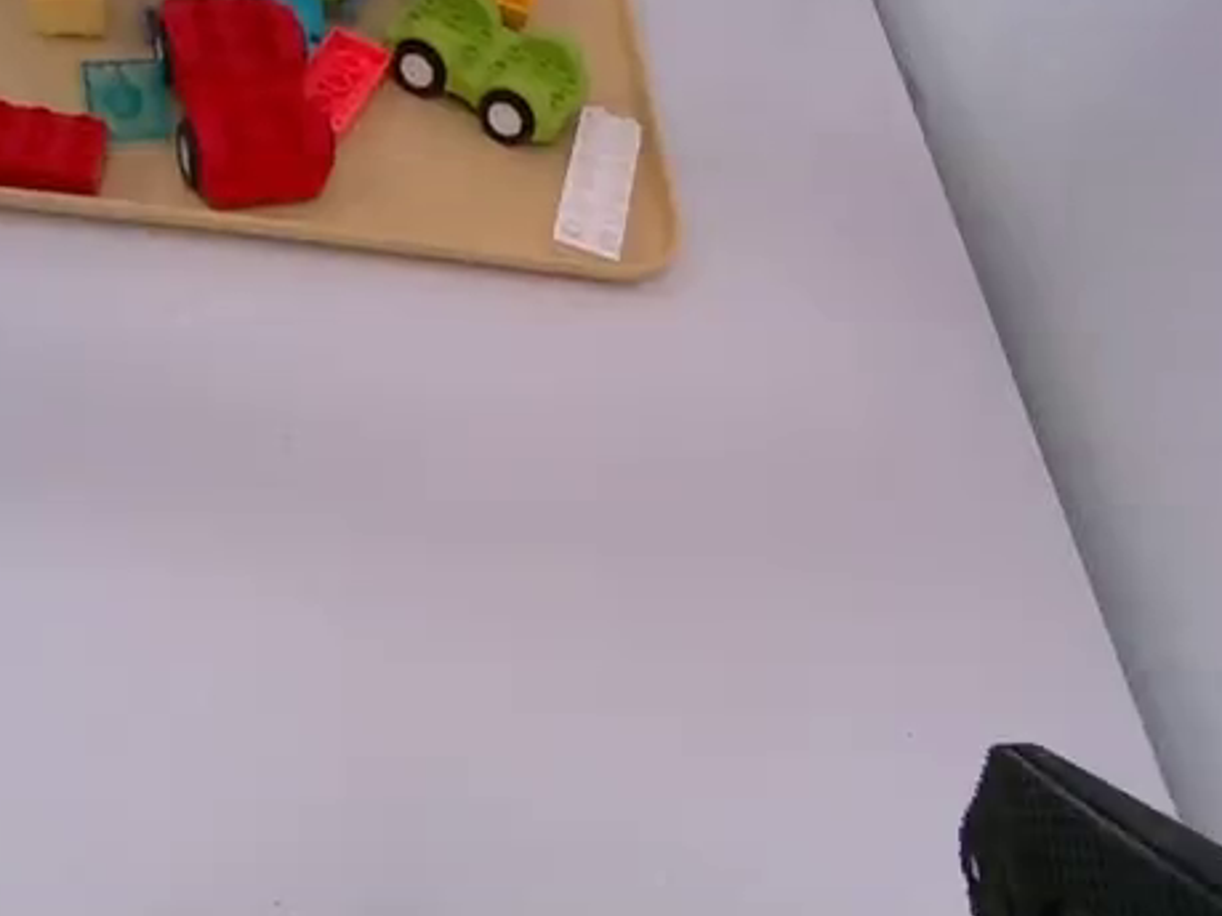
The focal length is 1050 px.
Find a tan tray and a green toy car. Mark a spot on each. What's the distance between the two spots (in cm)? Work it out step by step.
Tan tray: pixel (424, 187), depth ≈ 47.2 cm
Green toy car: pixel (517, 81), depth ≈ 48.6 cm
Offset across the image ≈ 6.8 cm
Depth offset = 48.6 − 47.2 = 1.4 cm
Total distance = √(offset across the image² + depth offset²) = √(6.8² + 1.4²) = 6.9 cm
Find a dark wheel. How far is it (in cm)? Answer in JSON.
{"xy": [419, 67], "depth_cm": 49.3}
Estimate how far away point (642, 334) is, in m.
0.461
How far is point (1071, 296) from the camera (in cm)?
51.4
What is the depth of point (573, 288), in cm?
46.6
